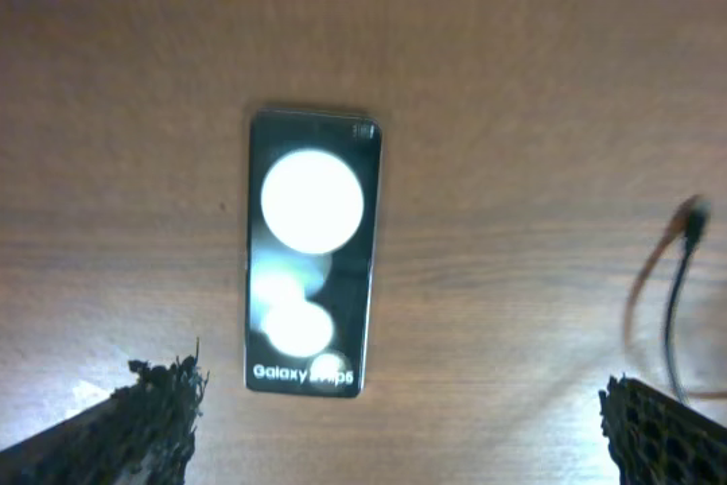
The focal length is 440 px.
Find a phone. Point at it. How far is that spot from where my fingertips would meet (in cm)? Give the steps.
Where the fingertips would meet: at (405, 398), depth ≈ 9.5 cm
Phone: at (315, 148), depth ≈ 23.8 cm
Forward = object depth - fingertip depth = 23.8 - 9.5 = 14.3 cm
Right of the fingertips ≈ -5.0 cm
Down from the fingertips ≈ -8.5 cm
Straight-line distance = √(forward² + right² + down²) = √(14.3² + (-5.0)² + (-8.5)²) = 17.4 cm
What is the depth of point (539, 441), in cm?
28.4
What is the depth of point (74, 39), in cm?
22.9
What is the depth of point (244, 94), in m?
0.237
